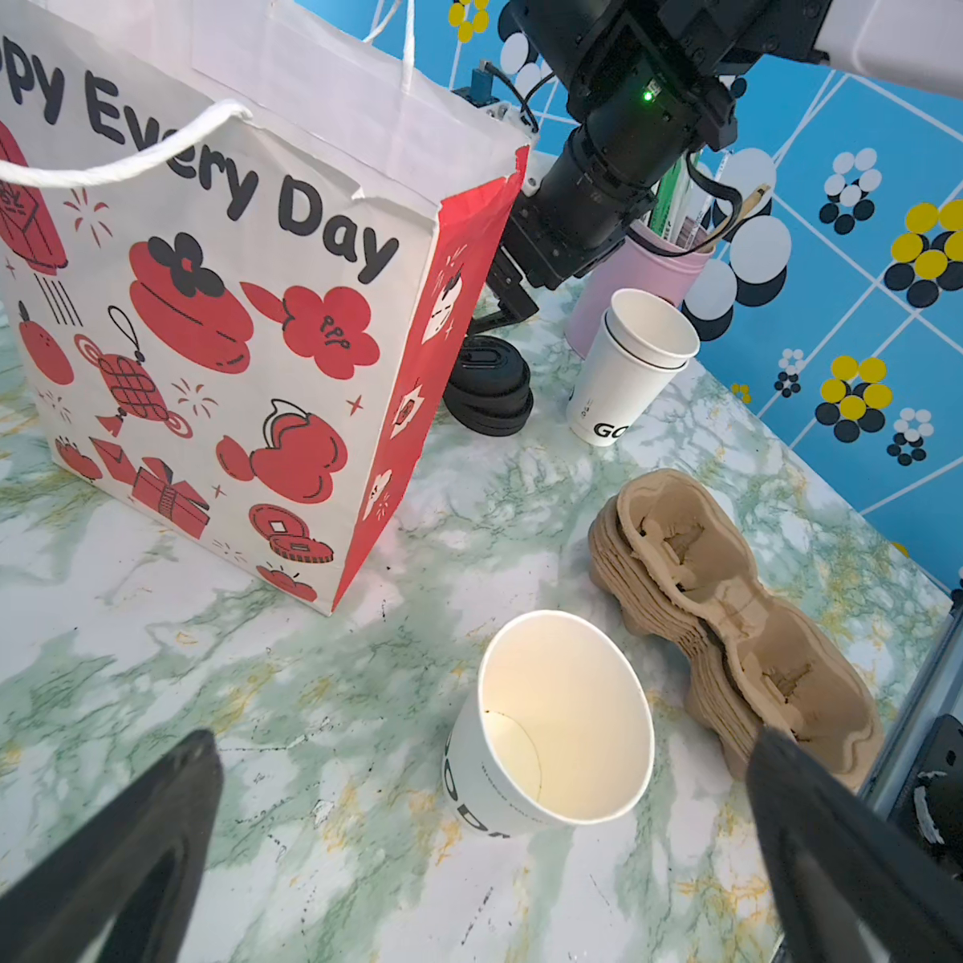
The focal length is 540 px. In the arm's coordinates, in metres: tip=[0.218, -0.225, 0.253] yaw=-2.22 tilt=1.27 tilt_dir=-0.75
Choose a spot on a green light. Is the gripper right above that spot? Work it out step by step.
Green light: at (647, 95)
Going straight down, the gripper lands at: (312, 931)
Error right in the image ≈ 0.073 m
Error up in the image ≈ 0.285 m
Image right, in the arm's axes = (cos(yaw), sin(yaw)) = (cos(-2.22), sin(-2.22)) = (-0.605, -0.797)
Image up, in the arm's axes = (-sin(yaw), cos(yaw)) = (0.797, -0.605)
Move = error right × image right + error up × image up = 0.073 × (-0.605, -0.797) + 0.285 × (0.797, -0.605) = (0.183, -0.231) m
New position = tip + move = (0.218, -0.225) + (0.183, -0.231) = (0.401, -0.456) m
Distance to move = √(0.183² + (-0.231)²) = 0.295 m
Lined up (within 0.02 m)? 0.295 ≥ 0.02, so no
